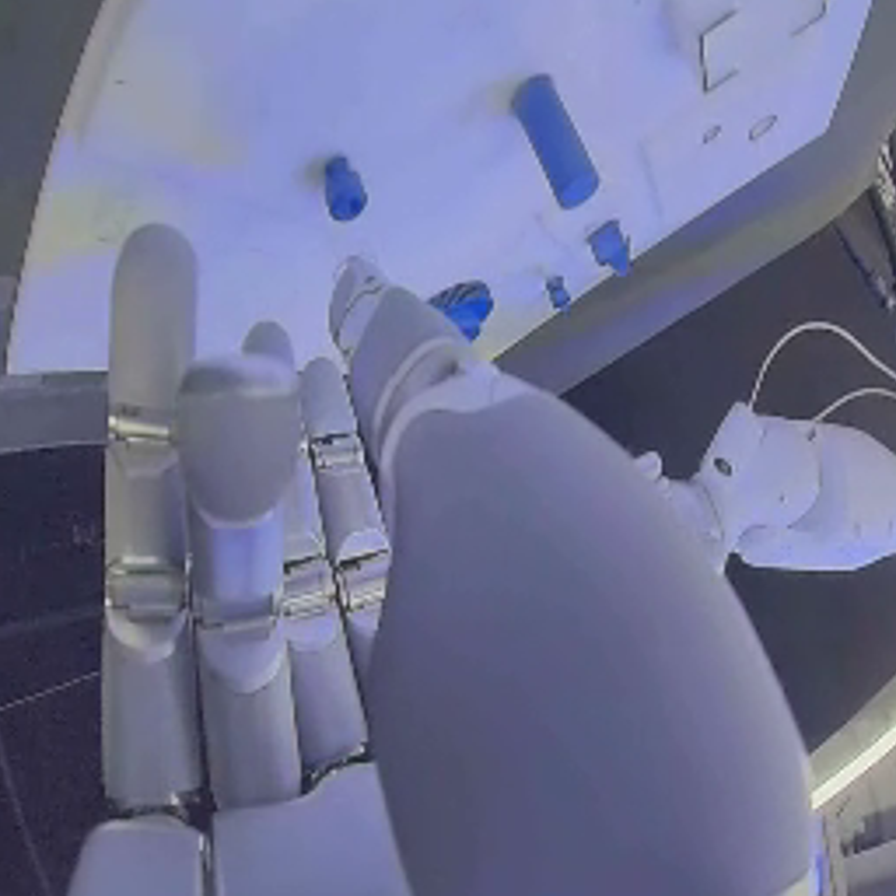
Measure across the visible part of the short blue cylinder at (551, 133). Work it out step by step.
Real size ≈ 4.2 cm
Edges: (525, 81), (584, 200)
Apparent size = sqrt((584 - 525)^2 + (200 - 81)^2) = 133 px
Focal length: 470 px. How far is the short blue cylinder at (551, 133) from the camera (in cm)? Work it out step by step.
Depth = focal length * real size / apparent size = 470 * 4.2 / 133 = 14.8 cm
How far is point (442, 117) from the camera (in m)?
0.160
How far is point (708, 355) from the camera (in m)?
0.775
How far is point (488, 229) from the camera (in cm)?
24.7
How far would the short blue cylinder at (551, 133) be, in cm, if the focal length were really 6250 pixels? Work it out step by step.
Depth = focal length * real size / apparent size = 6250 * 4.2 / 133 = 197.4 cm
